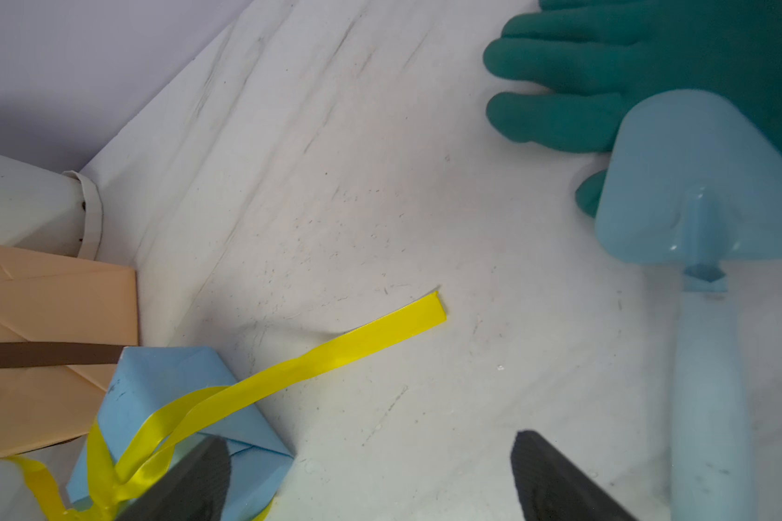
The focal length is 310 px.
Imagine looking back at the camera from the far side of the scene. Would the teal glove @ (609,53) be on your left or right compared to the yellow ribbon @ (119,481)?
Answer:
Left
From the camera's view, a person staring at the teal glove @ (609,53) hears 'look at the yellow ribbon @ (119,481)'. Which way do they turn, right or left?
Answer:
Left
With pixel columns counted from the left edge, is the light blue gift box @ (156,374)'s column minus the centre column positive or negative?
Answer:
Negative
